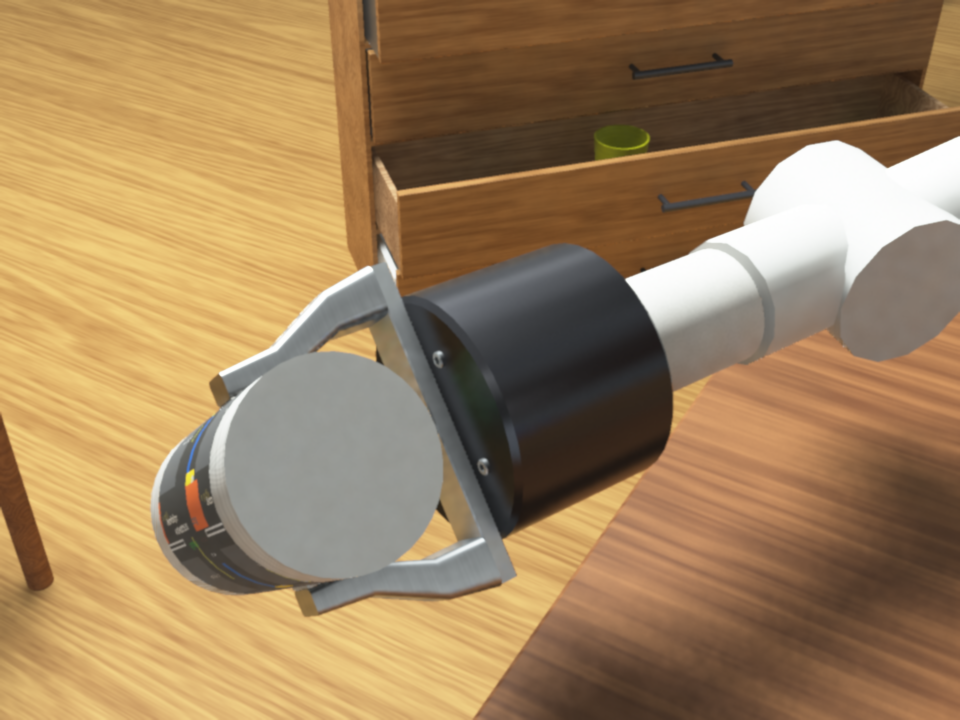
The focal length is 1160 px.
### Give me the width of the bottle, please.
roughly 5.0 centimeters

